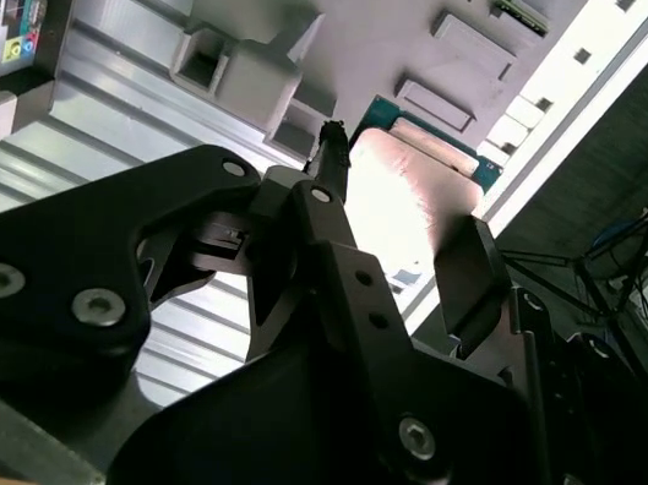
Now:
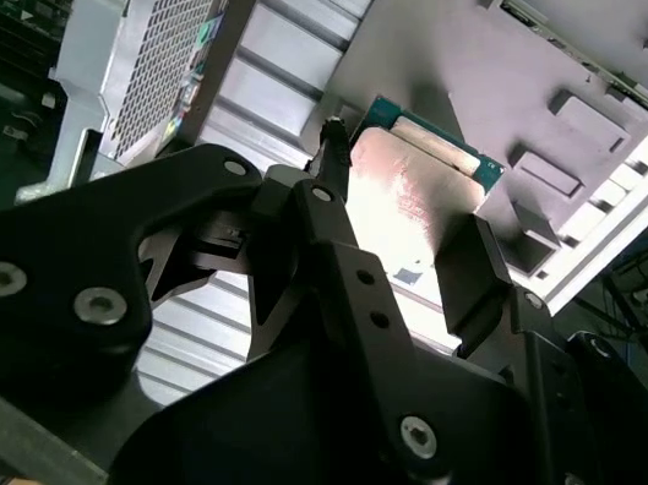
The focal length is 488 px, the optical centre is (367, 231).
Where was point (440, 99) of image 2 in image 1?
[306, 19]
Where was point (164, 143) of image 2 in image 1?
[10, 68]
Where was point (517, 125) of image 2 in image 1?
[400, 52]
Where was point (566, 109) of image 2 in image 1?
[445, 30]
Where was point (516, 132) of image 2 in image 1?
[400, 61]
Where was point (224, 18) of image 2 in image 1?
out of view
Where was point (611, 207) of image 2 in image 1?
[515, 148]
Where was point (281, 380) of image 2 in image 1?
on the gripper
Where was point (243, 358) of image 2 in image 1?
hidden
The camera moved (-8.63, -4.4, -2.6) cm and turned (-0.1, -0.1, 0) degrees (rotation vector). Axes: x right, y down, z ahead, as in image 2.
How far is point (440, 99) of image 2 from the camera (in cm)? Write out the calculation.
Same point in image 1: (306, 19)
Lens distortion: small
Without the rotation = (306, 19) rotated by (0.1, 0.1, 0) degrees = (307, 18)
Shift in x = 307 - 440 = -133 px
Pixels from centre = 307 - 367 = -60 px
Depth = (focal length · move right - pixels from centre · move ahead) / shift = (488 · (-8.63) - (-60) · (-2.6)) / (-133) = (-4211.44 - 156) / (-133) = -4367.44 / (-133) = 32.8 cm
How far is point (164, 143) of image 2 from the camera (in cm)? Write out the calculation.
Same point in image 1: (10, 68)
Lens distortion: small
Without the rotation = (10, 68) rotated by (0.1, 0.1, 0) degrees = (11, 67)
Shift in x = 11 - 164 = -153 px
Pixels from centre = 11 - 367 = -356 px
Depth = (focal length · move right - pixels from centre · move ahead) / shift = (488 · (-8.63) - (-356) · (-2.6)) / (-153) = (-4211.44 - 925.6) / (-153) = -5137.04 / (-153) = 33.6 cm
